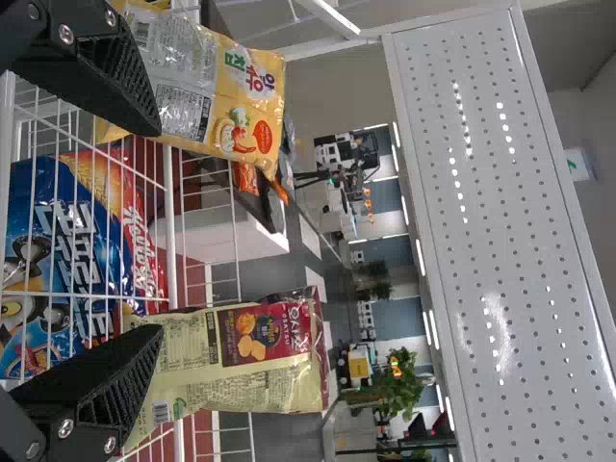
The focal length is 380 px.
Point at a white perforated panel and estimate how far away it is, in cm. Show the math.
Position in the image: (500, 231)
Edges: (424, 257), (584, 227)
Apparent size = sqrt((584 - 424)**2 + (257 - 227)**2) = 163 px
True size ~ 18.5 cm
Depth = focal length * true size / apparent size = 380 * 18.5 / 163 = 43.1 cm
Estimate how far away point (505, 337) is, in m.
0.43
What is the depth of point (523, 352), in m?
0.42
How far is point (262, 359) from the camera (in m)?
0.43
